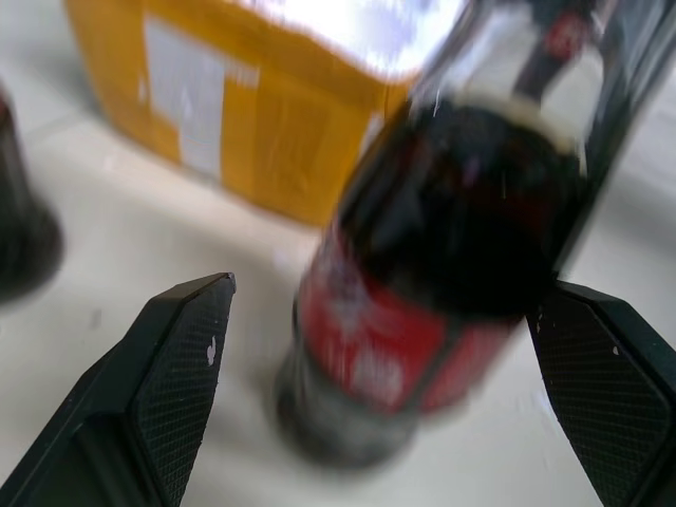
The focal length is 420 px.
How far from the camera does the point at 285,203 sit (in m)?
0.216

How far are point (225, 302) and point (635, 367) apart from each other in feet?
0.261

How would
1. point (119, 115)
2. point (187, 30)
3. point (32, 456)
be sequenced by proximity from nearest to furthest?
point (32, 456)
point (187, 30)
point (119, 115)

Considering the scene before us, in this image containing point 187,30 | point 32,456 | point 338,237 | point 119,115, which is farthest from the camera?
point 119,115

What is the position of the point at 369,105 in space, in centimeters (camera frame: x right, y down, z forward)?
(1.2, -5.7, 15.7)

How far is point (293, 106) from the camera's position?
169mm

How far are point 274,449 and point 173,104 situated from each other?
0.521 ft

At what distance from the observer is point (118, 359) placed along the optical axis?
0.209ft

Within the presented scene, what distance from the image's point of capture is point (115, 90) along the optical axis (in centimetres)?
20.5

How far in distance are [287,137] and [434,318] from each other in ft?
0.423

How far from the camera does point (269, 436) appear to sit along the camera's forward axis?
0.513ft

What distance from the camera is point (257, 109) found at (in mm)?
178

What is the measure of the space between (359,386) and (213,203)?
0.159 metres

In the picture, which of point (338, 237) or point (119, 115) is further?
point (119, 115)

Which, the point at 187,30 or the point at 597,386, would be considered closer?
the point at 597,386

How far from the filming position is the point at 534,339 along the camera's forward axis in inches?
3.61

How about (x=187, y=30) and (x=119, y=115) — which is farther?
(x=119, y=115)

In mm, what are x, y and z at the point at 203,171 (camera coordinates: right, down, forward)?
(-72, -45, 223)

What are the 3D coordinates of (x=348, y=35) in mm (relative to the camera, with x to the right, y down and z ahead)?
(4, -81, 153)

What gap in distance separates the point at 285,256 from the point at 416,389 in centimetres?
13.3

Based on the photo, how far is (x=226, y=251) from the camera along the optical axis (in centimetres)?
20.6

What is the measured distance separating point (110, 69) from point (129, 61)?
1.6 centimetres

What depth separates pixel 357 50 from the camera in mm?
148
